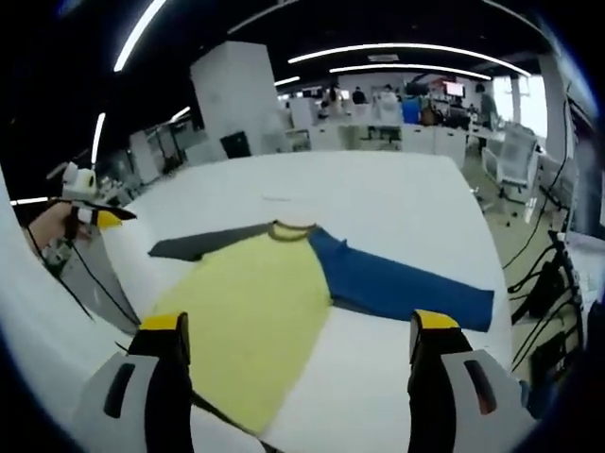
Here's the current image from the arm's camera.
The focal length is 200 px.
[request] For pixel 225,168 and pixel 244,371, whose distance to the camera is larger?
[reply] pixel 225,168
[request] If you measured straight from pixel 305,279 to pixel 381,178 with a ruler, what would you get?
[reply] 50.6 centimeters
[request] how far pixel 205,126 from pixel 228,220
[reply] 335.8 centimeters
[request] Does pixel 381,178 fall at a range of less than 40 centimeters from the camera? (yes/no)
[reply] no
